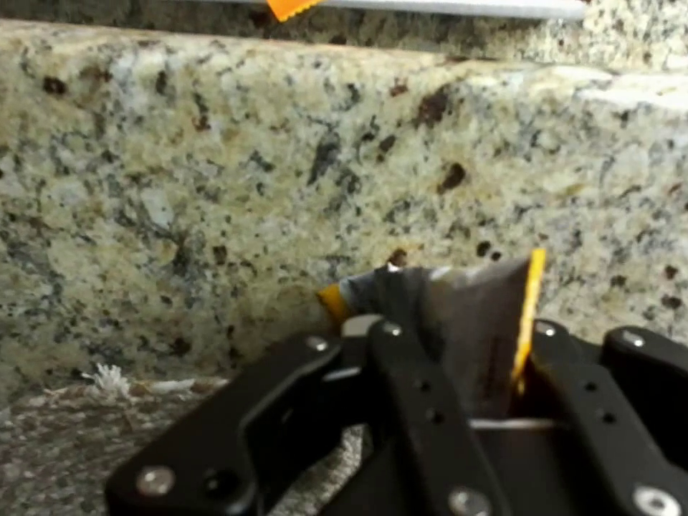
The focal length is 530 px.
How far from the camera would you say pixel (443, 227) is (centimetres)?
Close to 18.2 centimetres.

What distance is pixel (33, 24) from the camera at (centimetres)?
It's 17.6 centimetres away.

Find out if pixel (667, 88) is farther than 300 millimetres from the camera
Nope.

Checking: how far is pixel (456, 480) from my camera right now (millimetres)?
It's about 74 millimetres away.

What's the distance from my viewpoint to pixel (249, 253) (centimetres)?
About 18.9 centimetres.

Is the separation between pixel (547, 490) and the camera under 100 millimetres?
Yep.

